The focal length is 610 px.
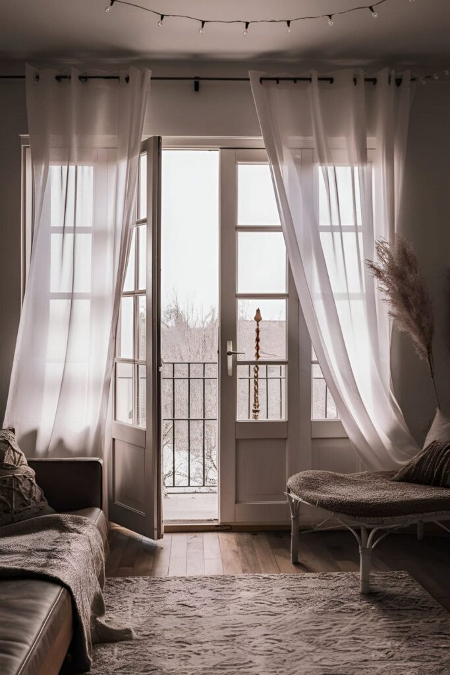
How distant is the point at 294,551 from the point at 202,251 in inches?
119

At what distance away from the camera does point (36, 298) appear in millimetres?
3465

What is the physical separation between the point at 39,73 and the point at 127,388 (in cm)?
190

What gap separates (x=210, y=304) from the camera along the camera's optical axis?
5.64 m

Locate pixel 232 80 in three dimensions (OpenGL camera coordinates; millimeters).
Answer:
(44, 1551, -3676)

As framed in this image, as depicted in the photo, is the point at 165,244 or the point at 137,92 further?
the point at 165,244

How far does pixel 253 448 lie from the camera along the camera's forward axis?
149 inches

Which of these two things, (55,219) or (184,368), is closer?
(55,219)

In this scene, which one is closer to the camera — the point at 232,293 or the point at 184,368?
the point at 232,293

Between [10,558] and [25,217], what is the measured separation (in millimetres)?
2228

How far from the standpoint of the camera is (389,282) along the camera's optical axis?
3.42 meters

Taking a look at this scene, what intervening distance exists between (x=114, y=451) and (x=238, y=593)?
128 cm

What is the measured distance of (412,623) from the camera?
246 centimetres

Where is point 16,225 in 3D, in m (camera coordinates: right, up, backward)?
(-1.24, 0.67, -3.63)

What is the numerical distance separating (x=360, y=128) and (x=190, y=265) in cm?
227

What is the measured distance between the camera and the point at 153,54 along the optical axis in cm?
361

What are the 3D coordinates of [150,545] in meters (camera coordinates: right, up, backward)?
(-0.43, -1.19, -3.50)

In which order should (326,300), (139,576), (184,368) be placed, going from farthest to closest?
(184,368), (326,300), (139,576)

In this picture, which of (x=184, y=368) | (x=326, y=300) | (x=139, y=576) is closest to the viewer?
(x=139, y=576)

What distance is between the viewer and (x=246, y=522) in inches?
149

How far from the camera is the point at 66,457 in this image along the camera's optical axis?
3.49 m

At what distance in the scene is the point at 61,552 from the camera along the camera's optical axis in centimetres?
218

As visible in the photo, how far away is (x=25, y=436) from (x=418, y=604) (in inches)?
87.7
